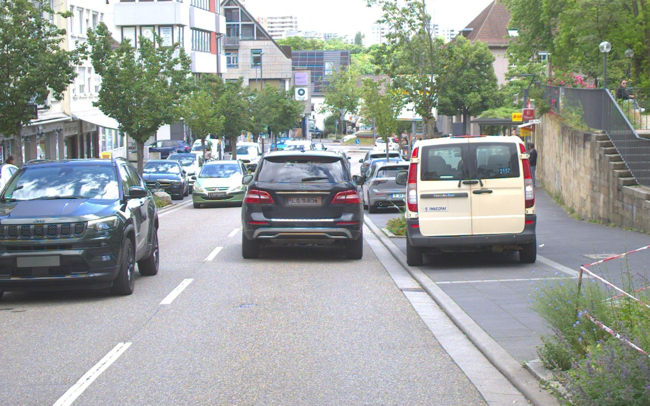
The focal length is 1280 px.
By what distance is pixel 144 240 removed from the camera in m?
15.7

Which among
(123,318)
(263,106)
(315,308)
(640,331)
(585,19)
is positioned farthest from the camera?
(263,106)

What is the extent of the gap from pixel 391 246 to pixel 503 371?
1344 centimetres

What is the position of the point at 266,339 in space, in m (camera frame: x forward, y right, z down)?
(11.30, -0.52, 1.19)

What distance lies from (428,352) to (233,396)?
8.51 ft

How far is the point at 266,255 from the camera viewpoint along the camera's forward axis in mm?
19908

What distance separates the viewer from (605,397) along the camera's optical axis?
736 centimetres

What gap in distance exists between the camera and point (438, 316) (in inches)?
517

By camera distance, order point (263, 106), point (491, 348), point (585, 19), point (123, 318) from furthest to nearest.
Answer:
point (263, 106) > point (585, 19) > point (123, 318) > point (491, 348)

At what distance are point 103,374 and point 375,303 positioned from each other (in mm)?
5217

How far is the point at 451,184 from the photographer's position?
17892mm

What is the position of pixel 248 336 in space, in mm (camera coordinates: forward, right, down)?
(11433, -681, 1184)

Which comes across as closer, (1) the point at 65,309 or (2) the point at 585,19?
(1) the point at 65,309

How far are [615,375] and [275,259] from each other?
42.0 ft

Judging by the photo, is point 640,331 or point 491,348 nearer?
point 640,331

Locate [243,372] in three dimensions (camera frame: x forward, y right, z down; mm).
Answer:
(9423, -596, 1244)

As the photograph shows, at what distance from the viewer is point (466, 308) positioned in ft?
44.3

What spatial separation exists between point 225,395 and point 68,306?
5897mm

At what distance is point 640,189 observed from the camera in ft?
80.9

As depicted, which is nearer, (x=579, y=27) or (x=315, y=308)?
(x=315, y=308)

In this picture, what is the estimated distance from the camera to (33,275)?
14.6 meters

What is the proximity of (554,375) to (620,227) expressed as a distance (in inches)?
676

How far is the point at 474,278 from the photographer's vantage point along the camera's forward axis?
663 inches
